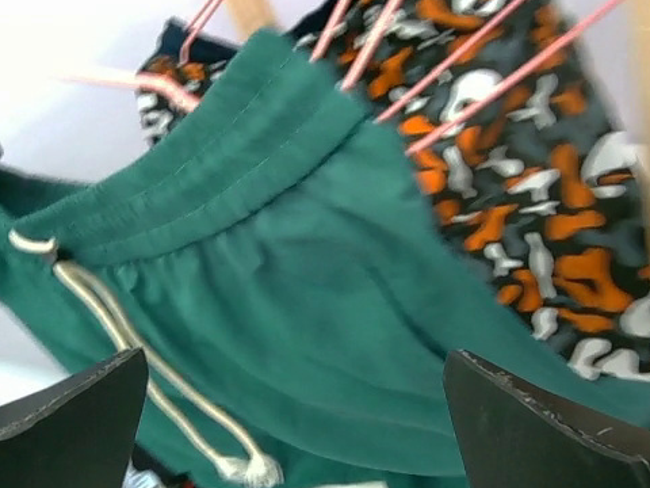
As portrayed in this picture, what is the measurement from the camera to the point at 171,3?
783 millimetres

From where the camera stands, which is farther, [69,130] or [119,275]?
[69,130]

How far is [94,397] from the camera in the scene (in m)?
0.11

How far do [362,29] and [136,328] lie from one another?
33.0cm

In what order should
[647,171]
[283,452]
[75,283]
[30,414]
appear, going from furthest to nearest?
[283,452], [75,283], [647,171], [30,414]

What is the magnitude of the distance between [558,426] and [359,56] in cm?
45.9

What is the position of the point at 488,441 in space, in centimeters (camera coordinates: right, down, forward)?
(3.6, 4.4, 11.6)

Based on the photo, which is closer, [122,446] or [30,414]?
[30,414]

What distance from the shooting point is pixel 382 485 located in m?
0.54

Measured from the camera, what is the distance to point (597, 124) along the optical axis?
44.0 cm

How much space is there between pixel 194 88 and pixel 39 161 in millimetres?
378

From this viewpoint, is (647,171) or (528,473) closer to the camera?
(528,473)

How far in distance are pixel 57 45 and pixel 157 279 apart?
527 mm

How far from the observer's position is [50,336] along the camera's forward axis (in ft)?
1.41

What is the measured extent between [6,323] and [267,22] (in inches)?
24.86

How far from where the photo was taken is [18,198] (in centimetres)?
41.7

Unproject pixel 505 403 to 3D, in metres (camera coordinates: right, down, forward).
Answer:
(0.036, 0.032, 0.107)

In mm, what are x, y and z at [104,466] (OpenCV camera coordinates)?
(-51, 51, 116)

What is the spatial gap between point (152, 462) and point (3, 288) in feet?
1.10

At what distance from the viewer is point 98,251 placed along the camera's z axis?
14.66 inches

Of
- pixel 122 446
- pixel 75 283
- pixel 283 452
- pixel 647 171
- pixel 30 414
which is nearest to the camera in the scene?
pixel 30 414

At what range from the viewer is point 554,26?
442 millimetres

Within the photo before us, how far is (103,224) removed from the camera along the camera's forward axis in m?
0.35
